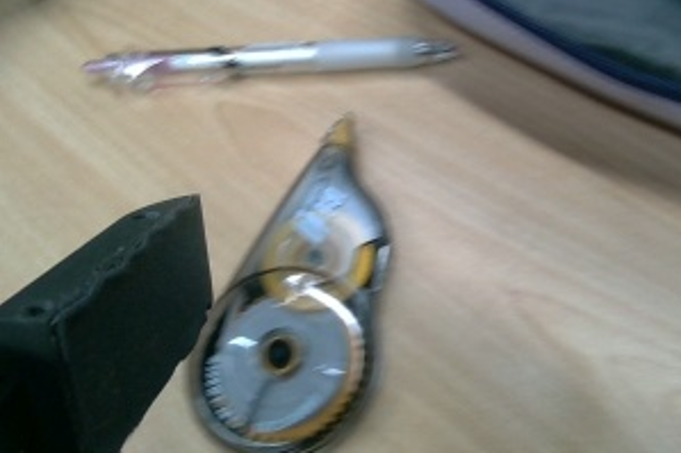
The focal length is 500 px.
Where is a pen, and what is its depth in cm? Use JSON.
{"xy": [142, 71], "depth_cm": 19.3}
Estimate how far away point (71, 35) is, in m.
0.22
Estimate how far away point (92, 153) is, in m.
0.18
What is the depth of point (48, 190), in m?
0.17
